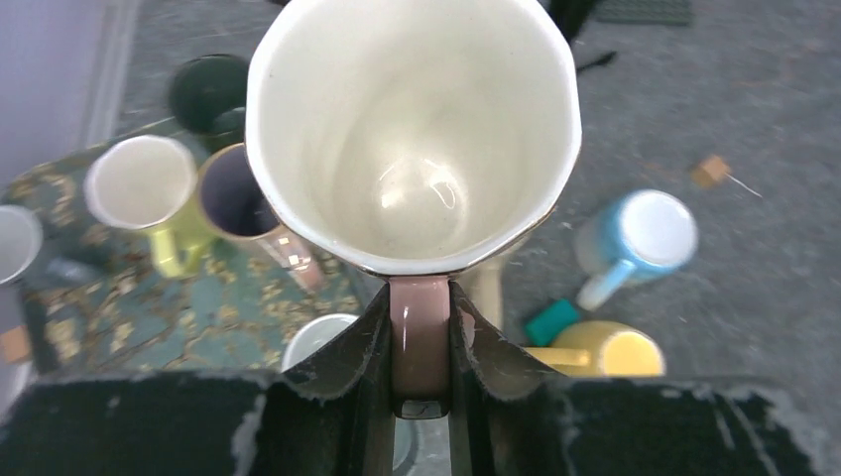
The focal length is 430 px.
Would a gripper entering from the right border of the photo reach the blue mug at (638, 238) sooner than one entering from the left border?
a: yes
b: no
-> a
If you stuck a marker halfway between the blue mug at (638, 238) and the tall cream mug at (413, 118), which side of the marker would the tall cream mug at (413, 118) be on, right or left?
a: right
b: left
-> b
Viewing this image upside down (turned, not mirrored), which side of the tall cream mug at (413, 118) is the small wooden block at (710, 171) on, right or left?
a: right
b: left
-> b
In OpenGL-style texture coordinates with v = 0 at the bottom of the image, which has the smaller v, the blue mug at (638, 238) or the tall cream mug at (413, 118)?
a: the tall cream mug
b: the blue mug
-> b
